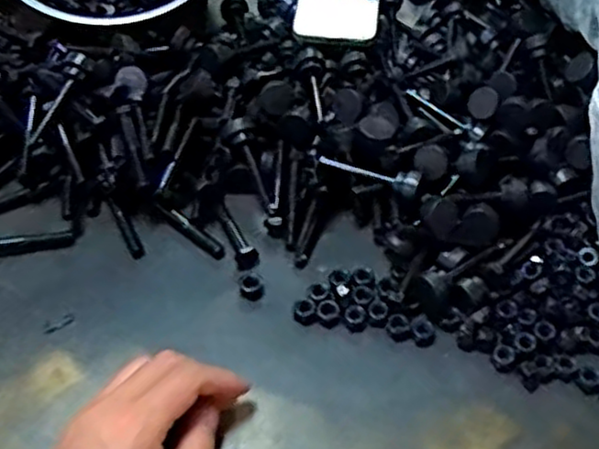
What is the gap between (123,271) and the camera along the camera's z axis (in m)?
0.545

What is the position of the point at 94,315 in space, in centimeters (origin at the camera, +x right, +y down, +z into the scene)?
(-13.9, 6.2, 52.8)

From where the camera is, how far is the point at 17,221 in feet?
1.870

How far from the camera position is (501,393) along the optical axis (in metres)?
0.485

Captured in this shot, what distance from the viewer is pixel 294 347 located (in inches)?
20.09

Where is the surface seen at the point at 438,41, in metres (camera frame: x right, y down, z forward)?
(0.129, -0.170, 0.668)

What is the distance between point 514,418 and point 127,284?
280 millimetres

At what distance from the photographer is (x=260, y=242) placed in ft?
1.810

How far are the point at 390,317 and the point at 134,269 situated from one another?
0.187 meters

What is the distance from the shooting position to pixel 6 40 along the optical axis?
0.611 meters

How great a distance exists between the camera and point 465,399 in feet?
1.588

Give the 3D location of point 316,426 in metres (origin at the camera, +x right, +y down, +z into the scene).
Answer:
(0.013, 0.128, 0.480)

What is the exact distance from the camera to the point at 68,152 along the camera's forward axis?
56.5 centimetres

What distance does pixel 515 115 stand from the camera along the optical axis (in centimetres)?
56.1
